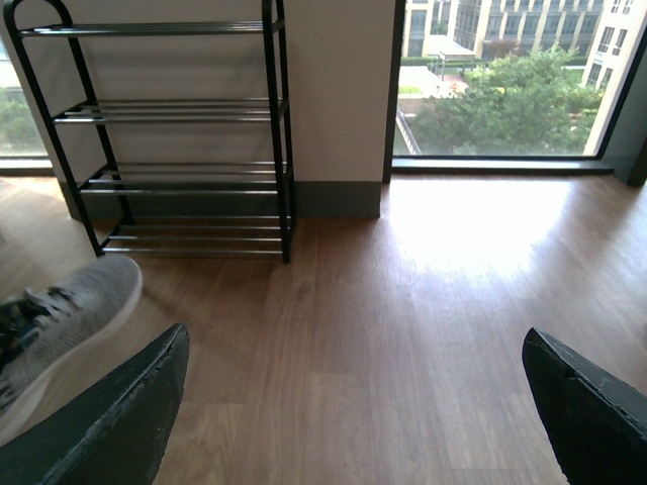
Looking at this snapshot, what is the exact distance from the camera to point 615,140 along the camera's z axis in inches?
56.88

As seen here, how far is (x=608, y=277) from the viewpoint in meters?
0.94

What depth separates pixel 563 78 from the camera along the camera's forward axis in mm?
1399

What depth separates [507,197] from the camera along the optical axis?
131.7 centimetres

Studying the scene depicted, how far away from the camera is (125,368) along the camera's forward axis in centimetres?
7.9

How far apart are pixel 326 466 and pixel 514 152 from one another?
1.38 metres

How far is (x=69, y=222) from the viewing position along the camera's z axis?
1.20m

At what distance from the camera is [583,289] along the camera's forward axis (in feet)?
2.95

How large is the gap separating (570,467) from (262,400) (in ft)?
2.10

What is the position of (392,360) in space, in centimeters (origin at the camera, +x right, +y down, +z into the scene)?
(12.6, 20.7, 73.7)

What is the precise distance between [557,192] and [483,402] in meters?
0.98

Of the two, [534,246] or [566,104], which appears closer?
[534,246]

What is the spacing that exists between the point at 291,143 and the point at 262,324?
53.1 cm

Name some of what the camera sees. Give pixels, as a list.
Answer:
- shoe rack (182,111)
- tall window (505,80)

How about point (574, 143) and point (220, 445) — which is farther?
point (574, 143)

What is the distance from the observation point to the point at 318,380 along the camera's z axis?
2.299 feet

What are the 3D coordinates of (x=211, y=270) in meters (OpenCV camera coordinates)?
(-0.273, 0.056, 0.981)
